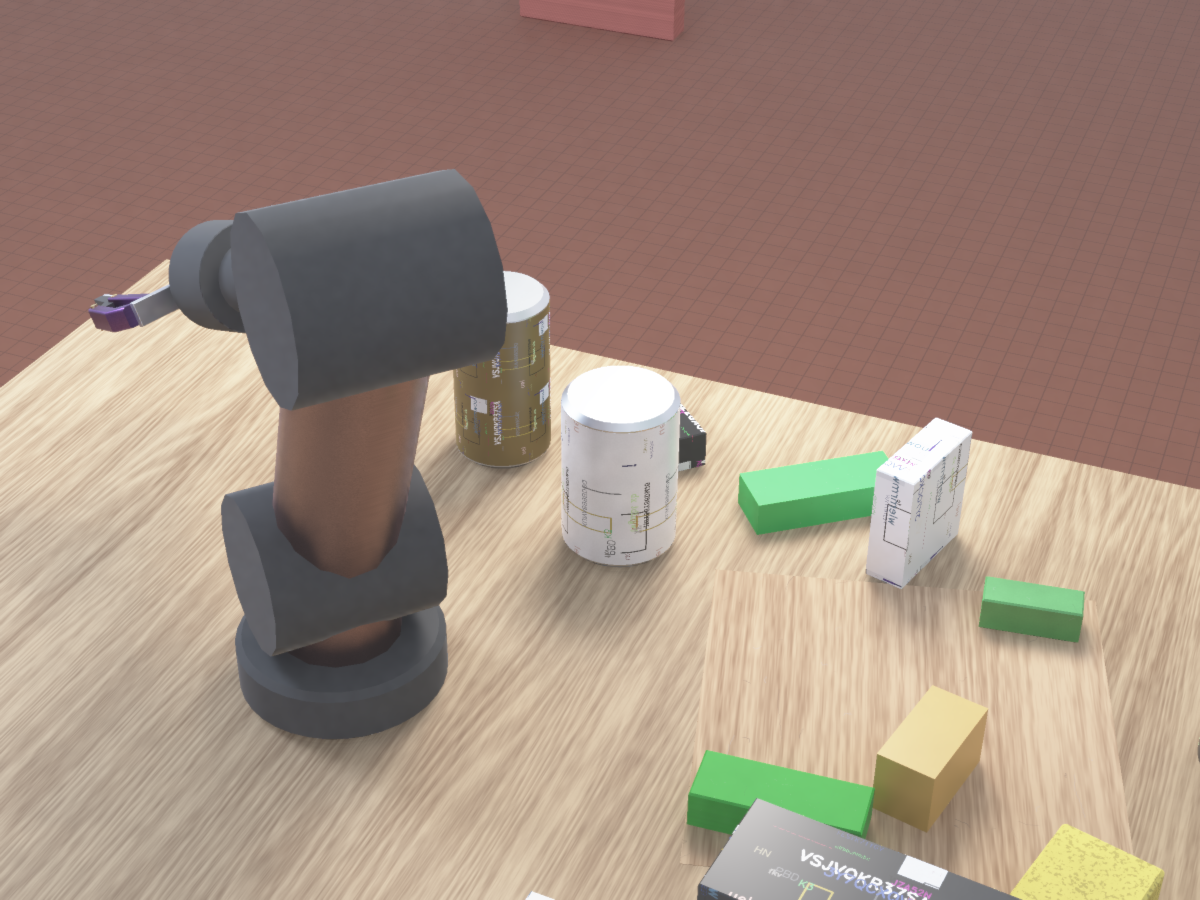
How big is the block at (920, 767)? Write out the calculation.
Actual size ≈ 7.8 cm
Edges: (886, 813), (970, 701)
Size in pixels = √((970 − 886)² + (813 − 701)²) = 140 px
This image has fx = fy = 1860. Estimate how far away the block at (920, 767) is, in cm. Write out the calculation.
Distance from the camera = focal length × actual size / size in pixels = 1860 × 7.8 / 140 = 103.6 cm
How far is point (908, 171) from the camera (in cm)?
309.4
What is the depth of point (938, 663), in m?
1.11
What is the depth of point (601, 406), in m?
1.14
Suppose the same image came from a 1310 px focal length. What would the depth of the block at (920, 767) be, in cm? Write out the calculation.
Distance from the camera = focal length × actual size / size in pixels = 1310 × 7.8 / 140 = 73.0 cm
